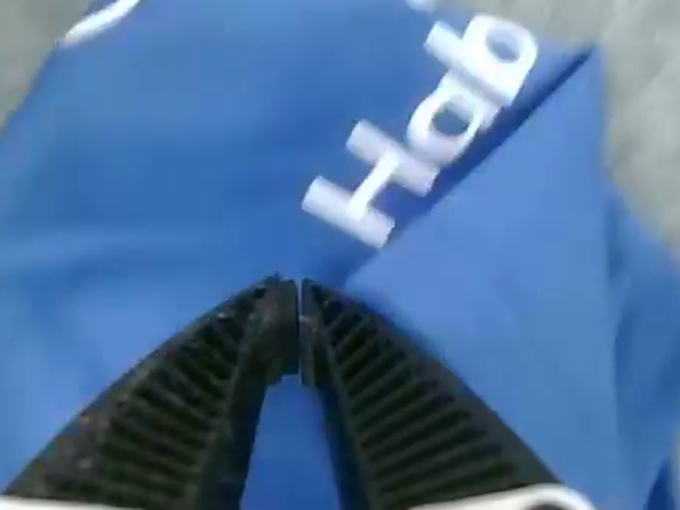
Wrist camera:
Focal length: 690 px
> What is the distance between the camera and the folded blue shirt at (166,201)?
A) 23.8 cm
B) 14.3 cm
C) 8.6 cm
B) 14.3 cm
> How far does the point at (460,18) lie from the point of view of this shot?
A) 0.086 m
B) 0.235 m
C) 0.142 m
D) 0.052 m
C) 0.142 m
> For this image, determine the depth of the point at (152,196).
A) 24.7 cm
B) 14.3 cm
B) 14.3 cm
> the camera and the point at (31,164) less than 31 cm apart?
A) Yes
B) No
A) Yes
